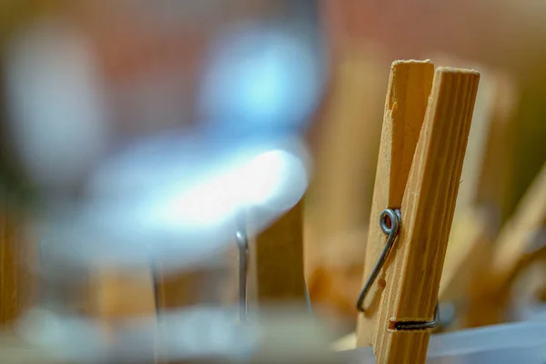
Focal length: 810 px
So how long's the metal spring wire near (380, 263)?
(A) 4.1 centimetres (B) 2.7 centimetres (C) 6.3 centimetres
(B)
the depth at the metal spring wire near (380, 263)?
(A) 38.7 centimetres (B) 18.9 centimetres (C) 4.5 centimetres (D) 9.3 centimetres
(B)
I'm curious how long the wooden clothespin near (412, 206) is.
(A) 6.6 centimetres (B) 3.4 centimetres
(A)
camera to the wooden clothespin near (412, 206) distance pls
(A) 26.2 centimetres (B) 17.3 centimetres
(B)
